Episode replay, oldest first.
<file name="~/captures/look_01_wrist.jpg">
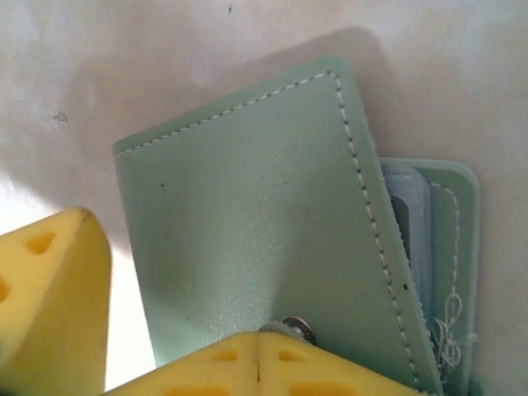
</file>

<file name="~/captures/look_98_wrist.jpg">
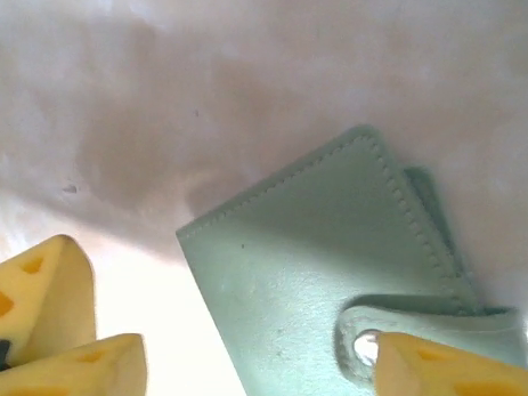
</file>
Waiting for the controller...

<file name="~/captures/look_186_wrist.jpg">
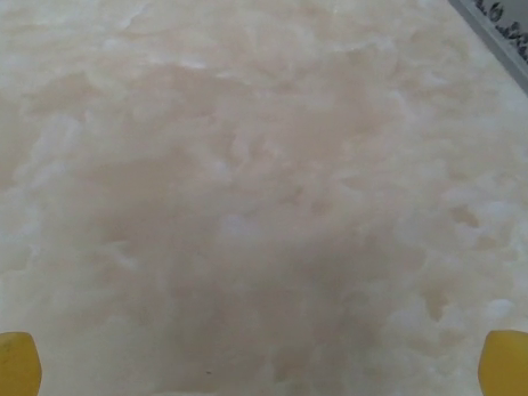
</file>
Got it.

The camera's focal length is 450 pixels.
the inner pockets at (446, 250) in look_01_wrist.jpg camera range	3 in.
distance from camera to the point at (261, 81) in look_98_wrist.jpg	5 in.
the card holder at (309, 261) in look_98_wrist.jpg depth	5 in.
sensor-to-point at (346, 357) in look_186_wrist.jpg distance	7 in.
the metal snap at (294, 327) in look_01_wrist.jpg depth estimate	4 in.
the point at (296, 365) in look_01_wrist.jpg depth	3 in.
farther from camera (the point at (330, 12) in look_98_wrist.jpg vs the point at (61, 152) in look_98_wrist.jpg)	The point at (61, 152) in look_98_wrist.jpg.
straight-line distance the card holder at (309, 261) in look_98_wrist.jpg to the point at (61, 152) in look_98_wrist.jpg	5 in.
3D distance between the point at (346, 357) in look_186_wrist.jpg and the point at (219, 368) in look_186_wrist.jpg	2 in.
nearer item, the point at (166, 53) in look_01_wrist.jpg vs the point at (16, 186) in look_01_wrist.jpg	The point at (166, 53) in look_01_wrist.jpg.
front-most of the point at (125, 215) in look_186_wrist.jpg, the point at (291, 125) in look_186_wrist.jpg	The point at (125, 215) in look_186_wrist.jpg.
